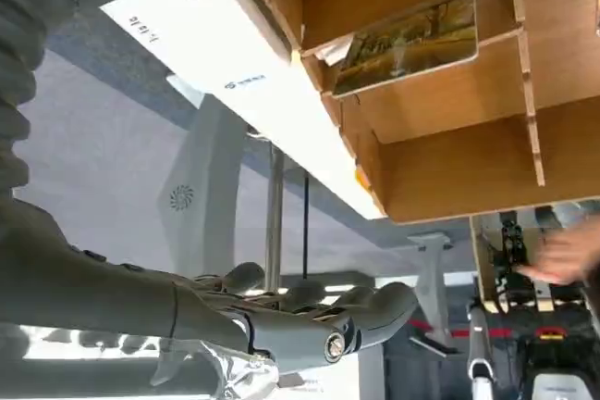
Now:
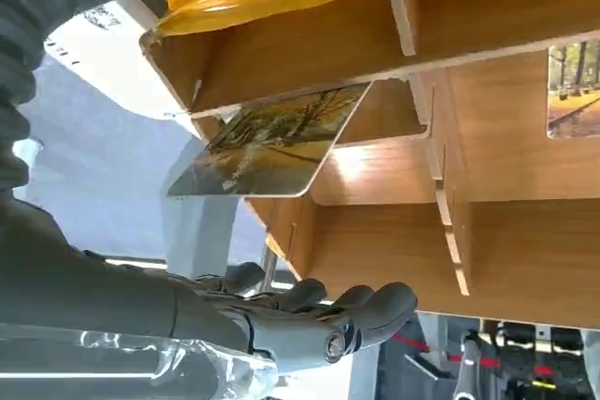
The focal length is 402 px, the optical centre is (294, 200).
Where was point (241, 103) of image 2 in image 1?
[351, 33]
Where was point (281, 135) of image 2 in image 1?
[419, 36]
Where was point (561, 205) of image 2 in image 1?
out of view
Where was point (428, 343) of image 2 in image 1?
[431, 323]
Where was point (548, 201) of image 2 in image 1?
[596, 97]
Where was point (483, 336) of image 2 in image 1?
[487, 303]
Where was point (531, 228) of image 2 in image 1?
[585, 122]
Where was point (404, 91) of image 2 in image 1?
[490, 3]
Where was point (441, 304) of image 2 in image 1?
[520, 199]
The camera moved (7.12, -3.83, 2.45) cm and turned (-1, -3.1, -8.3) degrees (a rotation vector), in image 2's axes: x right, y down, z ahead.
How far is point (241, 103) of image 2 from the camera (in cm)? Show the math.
In image 1: (351, 33)
Lens distortion: small
With the camera's turn undone = (351, 33) rotated by (1, 3.1, 8.3) degrees = (398, 35)
Parallax in x = 398 − 241 = 157 px
Pixels from centre = 398 − 294 = 104 px
Depth = (focal length × move right − pixels from centre × move ahead) / parallax = (402 × 7.12 − 104 × 2.45) / 157 = (2862.24 − 254.8) / 157 = 2607.44 / 157 = 16.6 cm
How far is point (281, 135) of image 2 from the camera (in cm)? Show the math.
In image 1: (419, 36)
Lens distortion: small
With the camera's turn undone = (419, 36) rotated by (1, 3.1, 8.3) degrees = (468, 46)
Parallax in x = 468 − 281 = 187 px
Pixels from centre = 468 − 294 = 174 px
Depth = (focal length × move right − pixels from centre × move ahead) / parallax = (402 × 7.12 − 174 × 2.45) / 187 = (2862.24 − 426.3) / 187 = 2435.94 / 187 = 13.0 cm
